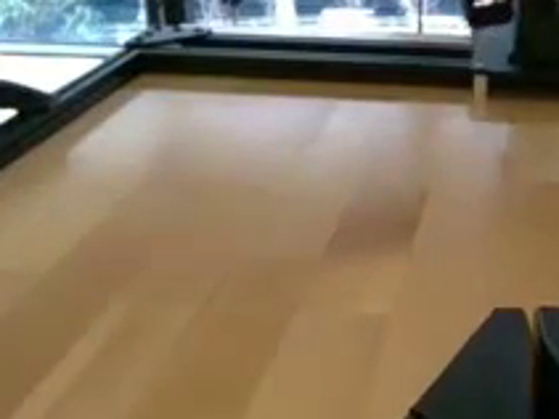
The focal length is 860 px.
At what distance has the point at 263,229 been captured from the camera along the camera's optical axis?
0.502 m

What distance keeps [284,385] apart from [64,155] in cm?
31.3

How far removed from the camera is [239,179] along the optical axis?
0.567 metres

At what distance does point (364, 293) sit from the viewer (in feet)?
1.411

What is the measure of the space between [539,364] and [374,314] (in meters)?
0.330

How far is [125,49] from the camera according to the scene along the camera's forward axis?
2.622ft

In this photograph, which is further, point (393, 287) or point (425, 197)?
point (425, 197)

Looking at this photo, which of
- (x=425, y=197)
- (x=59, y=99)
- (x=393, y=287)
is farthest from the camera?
(x=59, y=99)

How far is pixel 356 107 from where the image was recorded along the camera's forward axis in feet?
2.225

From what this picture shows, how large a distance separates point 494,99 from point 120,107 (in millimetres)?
295

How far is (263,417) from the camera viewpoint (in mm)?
353

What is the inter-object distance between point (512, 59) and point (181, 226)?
34.9cm

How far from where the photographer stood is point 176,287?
0.452m

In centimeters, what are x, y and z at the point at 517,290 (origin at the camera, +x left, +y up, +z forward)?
(-12.0, -4.1, 41.8)

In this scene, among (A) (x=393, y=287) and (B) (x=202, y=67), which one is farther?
(B) (x=202, y=67)

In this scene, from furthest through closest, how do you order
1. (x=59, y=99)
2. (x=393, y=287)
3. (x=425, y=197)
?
(x=59, y=99), (x=425, y=197), (x=393, y=287)

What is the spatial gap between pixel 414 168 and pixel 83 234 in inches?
8.10

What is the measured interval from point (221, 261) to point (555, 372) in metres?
0.392

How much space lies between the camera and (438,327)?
0.397 metres

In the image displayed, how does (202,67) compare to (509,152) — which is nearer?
(509,152)

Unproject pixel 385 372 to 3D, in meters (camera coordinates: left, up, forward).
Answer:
(-0.047, -0.071, 0.371)

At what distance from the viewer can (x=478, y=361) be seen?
3.32 inches

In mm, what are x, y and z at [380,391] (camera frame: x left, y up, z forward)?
(-43, -76, 360)
